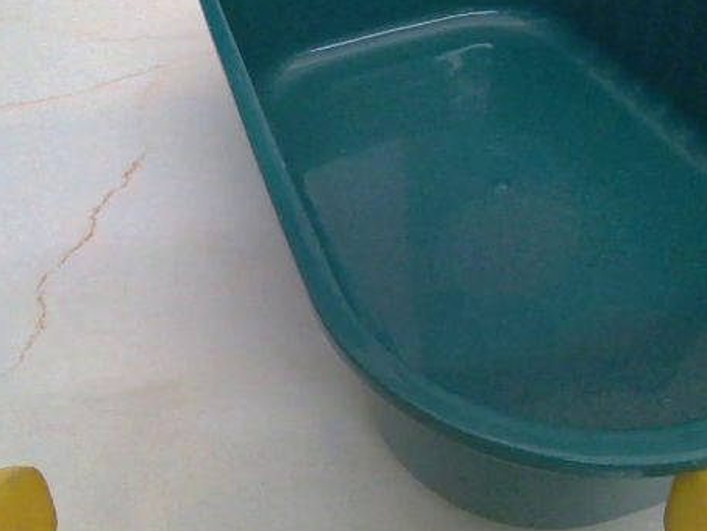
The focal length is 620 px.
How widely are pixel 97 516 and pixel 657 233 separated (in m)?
0.182

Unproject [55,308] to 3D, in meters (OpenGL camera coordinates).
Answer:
(-0.097, -0.014, -0.197)

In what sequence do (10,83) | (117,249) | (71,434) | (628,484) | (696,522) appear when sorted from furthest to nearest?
(10,83) > (117,249) > (71,434) > (628,484) > (696,522)

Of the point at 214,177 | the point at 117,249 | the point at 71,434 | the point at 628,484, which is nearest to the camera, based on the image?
the point at 628,484

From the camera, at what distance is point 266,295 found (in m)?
0.195

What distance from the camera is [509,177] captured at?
0.218 metres

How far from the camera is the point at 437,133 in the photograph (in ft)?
0.776

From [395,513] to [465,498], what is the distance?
0.072ft

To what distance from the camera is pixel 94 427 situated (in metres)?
0.169

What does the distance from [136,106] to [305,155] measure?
89mm

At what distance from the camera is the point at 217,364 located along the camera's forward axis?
17.9 centimetres

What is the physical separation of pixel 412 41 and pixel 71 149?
0.508 feet

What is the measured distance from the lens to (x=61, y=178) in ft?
0.784

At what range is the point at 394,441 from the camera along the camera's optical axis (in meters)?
0.146

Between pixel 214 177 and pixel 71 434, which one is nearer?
pixel 71 434

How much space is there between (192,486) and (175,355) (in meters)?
0.042

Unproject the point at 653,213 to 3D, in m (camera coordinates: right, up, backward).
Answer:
(0.098, 0.017, -0.201)

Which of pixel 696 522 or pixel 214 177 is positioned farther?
pixel 214 177

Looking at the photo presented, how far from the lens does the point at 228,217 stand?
0.219 metres

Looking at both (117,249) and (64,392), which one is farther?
(117,249)

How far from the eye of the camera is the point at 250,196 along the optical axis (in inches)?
8.87

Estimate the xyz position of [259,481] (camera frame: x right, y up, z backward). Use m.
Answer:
(-0.024, -0.055, -0.156)

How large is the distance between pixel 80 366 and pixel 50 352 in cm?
1.2
